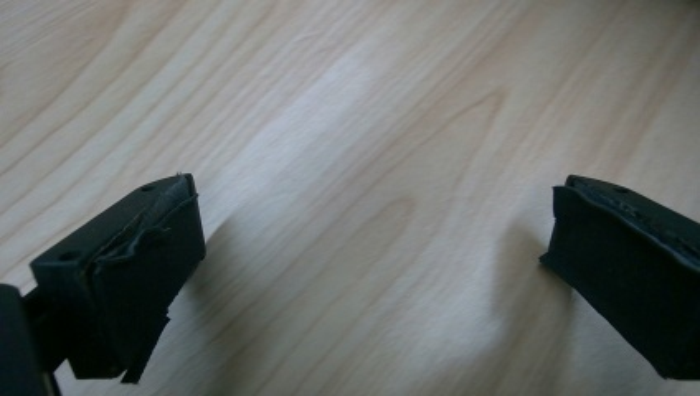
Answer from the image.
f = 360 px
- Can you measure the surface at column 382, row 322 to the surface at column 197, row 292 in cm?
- 4.8 centimetres
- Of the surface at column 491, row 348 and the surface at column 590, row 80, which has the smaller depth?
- The surface at column 491, row 348
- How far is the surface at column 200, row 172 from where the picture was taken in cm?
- 10.5 centimetres
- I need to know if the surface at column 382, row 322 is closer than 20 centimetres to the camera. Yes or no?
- Yes
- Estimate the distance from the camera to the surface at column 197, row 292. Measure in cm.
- 9.2 centimetres
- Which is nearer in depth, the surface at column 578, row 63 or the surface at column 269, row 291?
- The surface at column 269, row 291
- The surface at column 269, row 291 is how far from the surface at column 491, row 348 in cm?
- 5.7 centimetres
